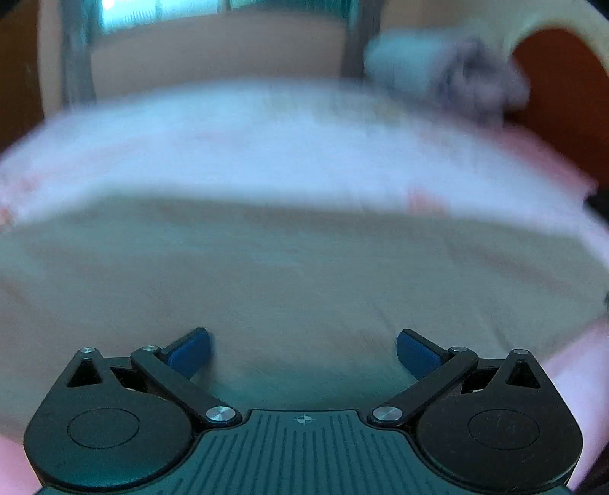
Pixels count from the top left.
| closest to lens, the spot at (207,154) or the spot at (471,207) | The spot at (471,207). |
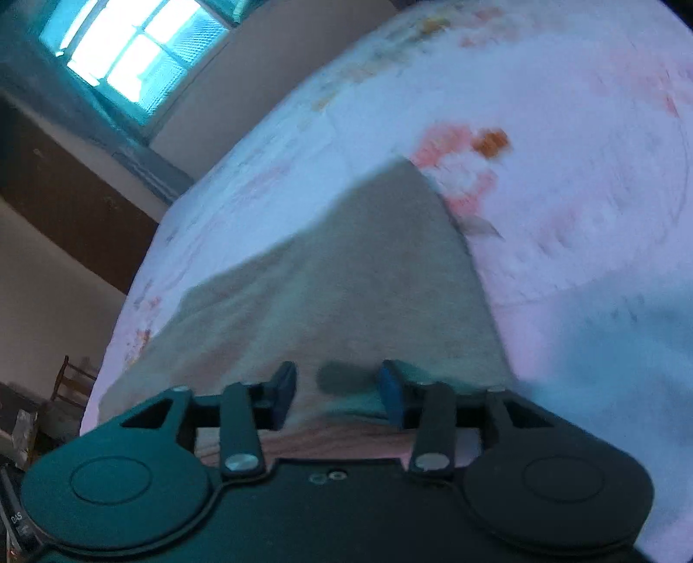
| closest to lens, the spot at (588,139) or the spot at (471,72) | The spot at (588,139). |
